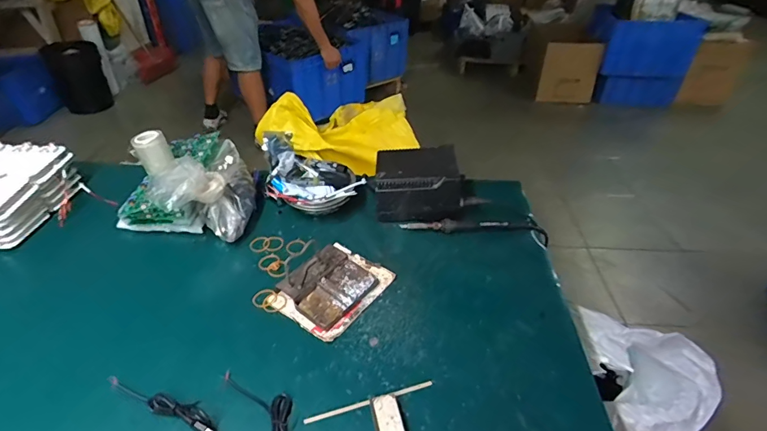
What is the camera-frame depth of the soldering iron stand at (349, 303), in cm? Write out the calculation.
Opposite edges: (363, 257), (297, 323)
Actual size across the line of sight ≈ 13.4 cm
Size in pixels = sqrt((363 - 297)^2 + (323 - 257)^2) = 93 px
Focal length ≈ 420 px
Distance from the camera = focal length * actual size / size in pixels = 420 * 13.4 / 93 = 60.5 cm
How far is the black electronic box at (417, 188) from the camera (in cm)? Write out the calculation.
Opposite edges: (372, 184), (462, 184)
Actual size across the line of sight ≈ 15.6 cm
Size in pixels = 462 - 372 = 90 px
Distance from the camera = focal length * actual size / size in pixels = 420 * 15.6 / 90 = 72.8 cm
